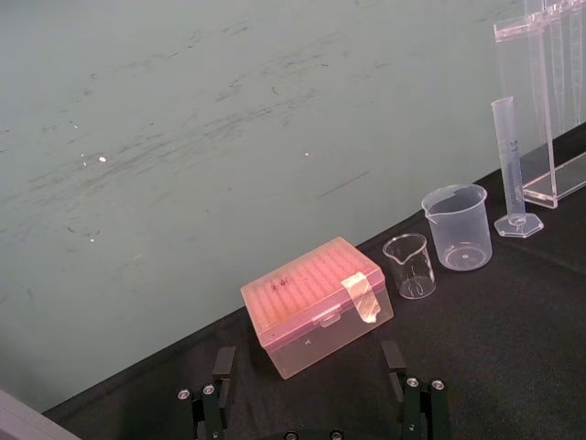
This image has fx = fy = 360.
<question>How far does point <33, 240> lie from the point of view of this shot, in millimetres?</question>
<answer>around 584 mm</answer>
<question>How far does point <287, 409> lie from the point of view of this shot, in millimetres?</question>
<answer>around 293 mm</answer>
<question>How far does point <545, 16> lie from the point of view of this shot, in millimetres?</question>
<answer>around 297 mm</answer>
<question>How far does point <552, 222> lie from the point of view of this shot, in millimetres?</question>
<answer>around 339 mm</answer>
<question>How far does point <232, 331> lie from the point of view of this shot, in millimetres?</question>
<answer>around 441 mm</answer>
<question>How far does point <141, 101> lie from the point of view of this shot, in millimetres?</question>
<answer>around 565 mm</answer>
